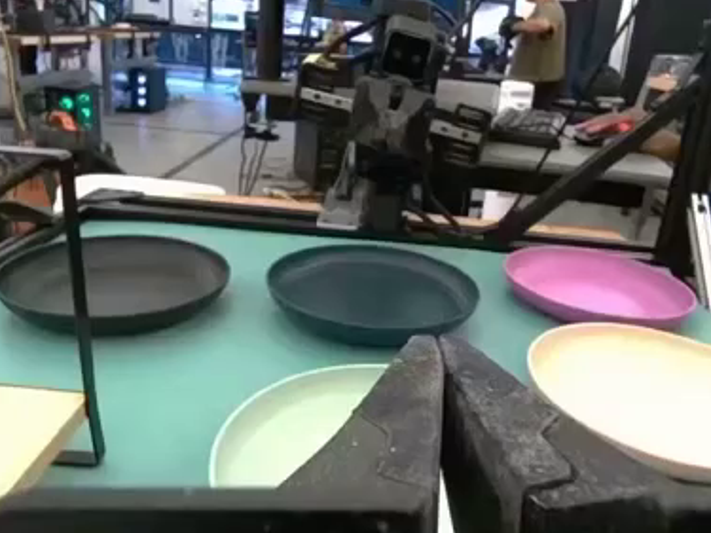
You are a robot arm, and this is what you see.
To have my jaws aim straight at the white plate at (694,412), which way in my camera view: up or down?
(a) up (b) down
b
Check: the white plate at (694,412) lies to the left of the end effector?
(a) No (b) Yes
a
